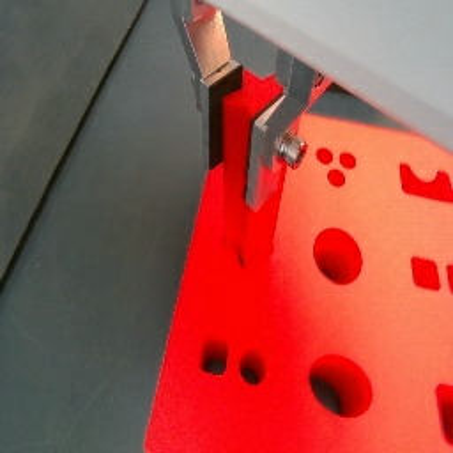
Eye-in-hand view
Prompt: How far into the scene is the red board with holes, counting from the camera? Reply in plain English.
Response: The camera is 177 millimeters from the red board with holes.

